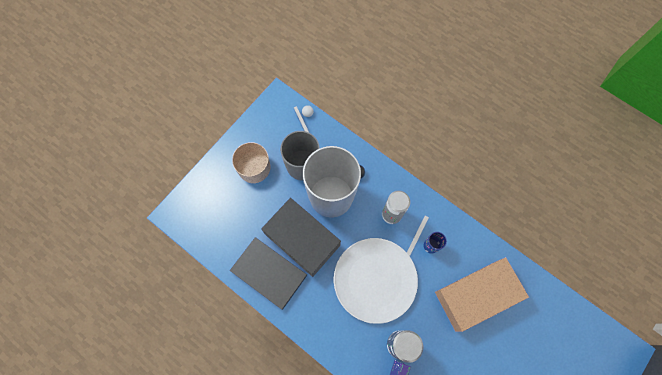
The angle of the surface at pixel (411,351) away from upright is 90 degrees.
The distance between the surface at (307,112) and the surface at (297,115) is 3 centimeters.
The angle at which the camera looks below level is 73 degrees.
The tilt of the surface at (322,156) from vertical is 2 degrees.
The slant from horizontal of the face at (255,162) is 0 degrees.
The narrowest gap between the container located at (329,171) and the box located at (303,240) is 2 centimeters.
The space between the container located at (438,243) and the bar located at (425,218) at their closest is 2 centimeters.
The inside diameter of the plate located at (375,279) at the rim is 20 centimeters.
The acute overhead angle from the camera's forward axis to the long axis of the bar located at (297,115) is 25 degrees.
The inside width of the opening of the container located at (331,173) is 12 centimeters.
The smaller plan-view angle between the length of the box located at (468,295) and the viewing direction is 64 degrees.
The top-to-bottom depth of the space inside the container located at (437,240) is 7 centimeters.
